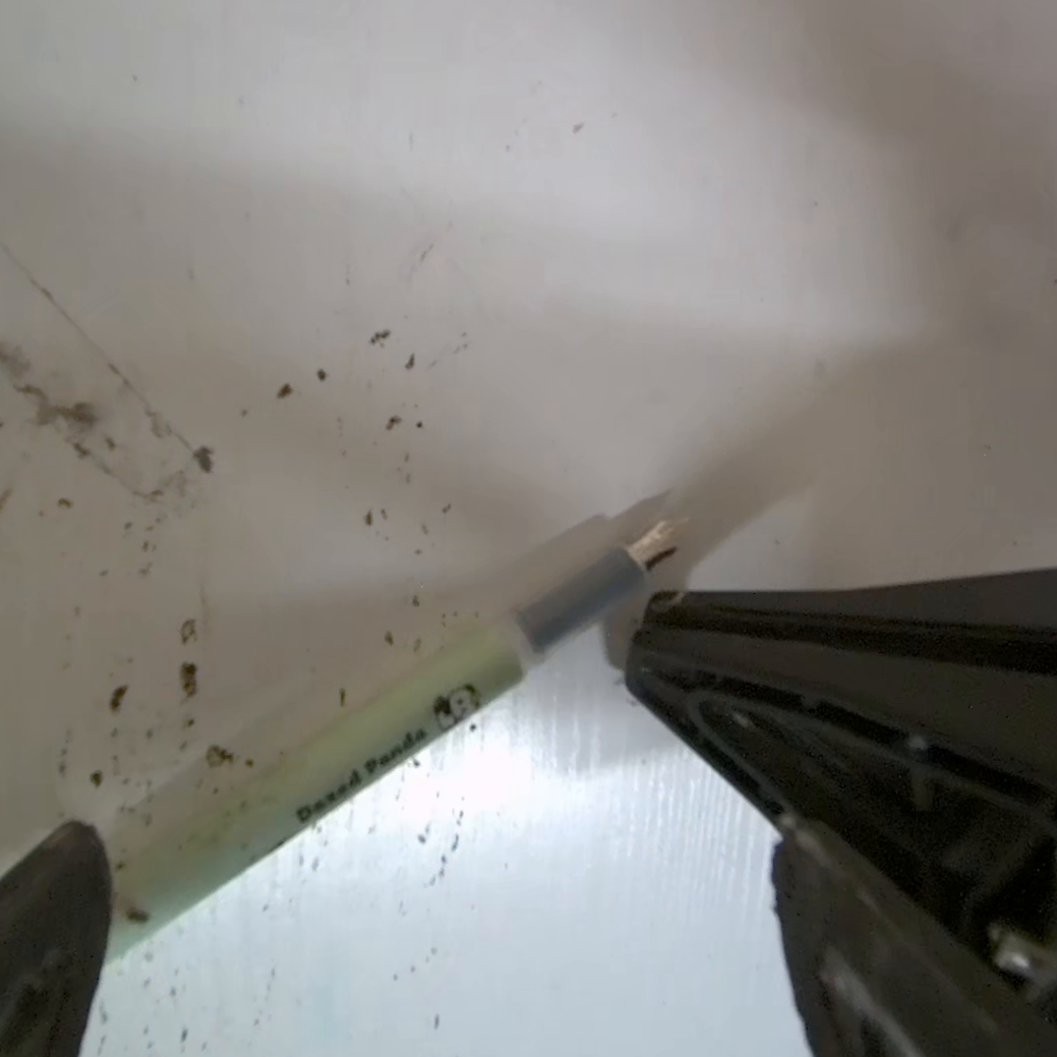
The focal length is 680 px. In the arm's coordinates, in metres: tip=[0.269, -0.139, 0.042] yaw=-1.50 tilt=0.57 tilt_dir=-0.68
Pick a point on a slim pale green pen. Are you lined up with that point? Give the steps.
Slim pale green pen: pixel (267, 810)
Where the gripper would land: (380, 768)
Error right in the image ≈ -0.020 m
Error up in the image ≈ -0.004 m
Image right, in the arm's axes = (cos(yaw), sin(yaw)) = (cos(-1.50), sin(-1.50)) = (0.071, -0.997)
Image up, in the arm's axes = (-sin(yaw), cos(yaw)) = (0.997, 0.071)
Move = error right × image right + error up × image up = -0.020 × (0.071, -0.997) + (-0.004) × (0.997, 0.071) = (-0.005, 0.020) m
Target = tip + move = (0.269, -0.139) + (-0.005, 0.020) = (0.264, -0.119) m
Length of the move = √((-0.005)² + 0.020²) = 0.021 m
Lined up (within 0.02 m)? 0.021 ≥ 0.02, so no
